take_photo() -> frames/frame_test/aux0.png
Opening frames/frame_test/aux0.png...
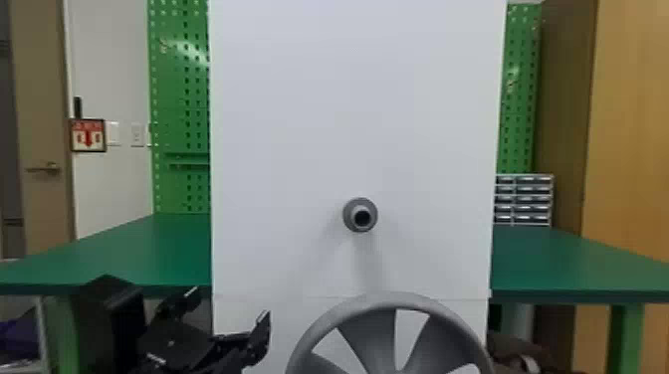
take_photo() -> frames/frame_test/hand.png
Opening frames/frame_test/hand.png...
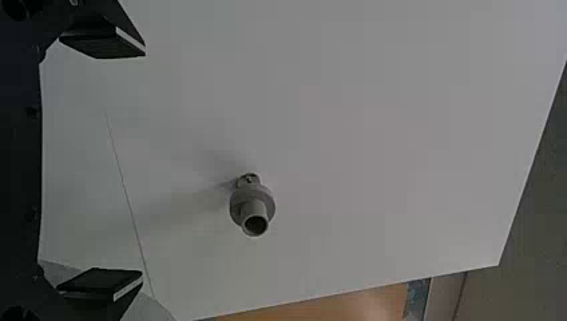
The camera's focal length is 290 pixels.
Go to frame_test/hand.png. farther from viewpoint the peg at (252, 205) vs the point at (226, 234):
the point at (226, 234)
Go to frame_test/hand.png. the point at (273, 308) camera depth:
118.0 centimeters
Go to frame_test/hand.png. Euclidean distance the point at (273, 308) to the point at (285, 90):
102.8 centimeters
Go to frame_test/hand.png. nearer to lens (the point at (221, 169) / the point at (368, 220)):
the point at (221, 169)
